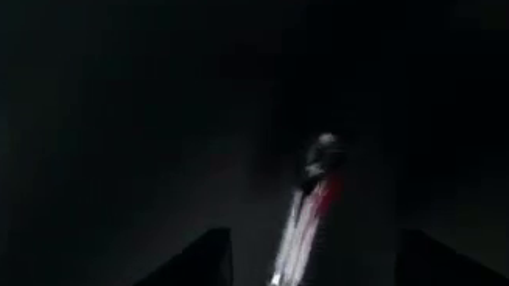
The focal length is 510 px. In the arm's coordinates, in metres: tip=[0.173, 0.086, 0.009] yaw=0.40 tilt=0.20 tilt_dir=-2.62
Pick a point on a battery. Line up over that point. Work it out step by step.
Battery: pixel (304, 232)
Spot straight below the gripper: (314, 222)
Gap right in the image ≈ -0.002 m
Gap up in the image ≈ -0.002 m
Image right, in the arm's axes = (cos(yaw), sin(yaw)) = (cos(0.40), sin(0.40)) = (0.921, 0.389)
Image up, in the arm's axes = (-sin(yaw), cos(yaw)) = (-0.389, 0.921)
Move = gap right × image right + gap up × image up = -0.002 × (0.921, 0.389) + (-0.002) × (-0.389, 0.921) = (-0.001, -0.003) m
New position = tip + move = (0.173, 0.086) + (-0.001, -0.003) = (0.172, 0.083) m
Length of the move = √((-0.001)² + (-0.003)²) = 0.003 m
Lined up before the move (within 0.02 m)? 0.003 < 0.02, so yes
